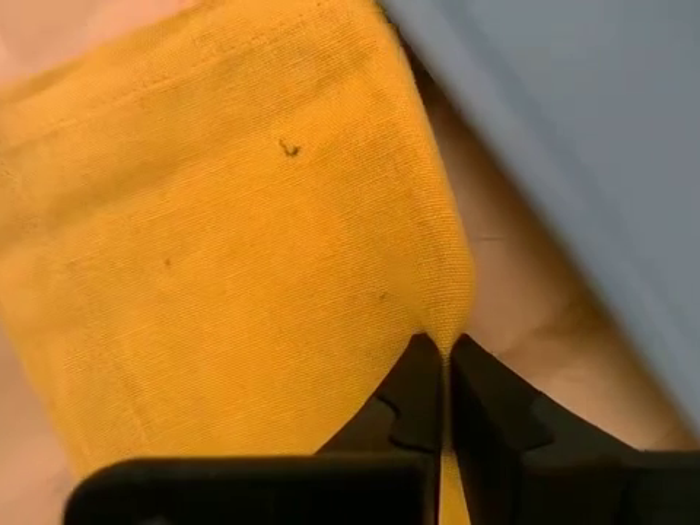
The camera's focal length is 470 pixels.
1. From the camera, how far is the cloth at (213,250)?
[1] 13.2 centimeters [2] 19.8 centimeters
[1]
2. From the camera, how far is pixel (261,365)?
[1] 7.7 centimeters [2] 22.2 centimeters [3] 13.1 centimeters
[3]
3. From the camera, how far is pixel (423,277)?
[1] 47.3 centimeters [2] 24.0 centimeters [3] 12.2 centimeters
[3]
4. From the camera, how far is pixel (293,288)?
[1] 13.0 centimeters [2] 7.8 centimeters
[1]
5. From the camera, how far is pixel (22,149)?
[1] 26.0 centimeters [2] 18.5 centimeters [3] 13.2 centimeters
[3]
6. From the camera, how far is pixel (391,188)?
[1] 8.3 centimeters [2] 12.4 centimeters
[2]
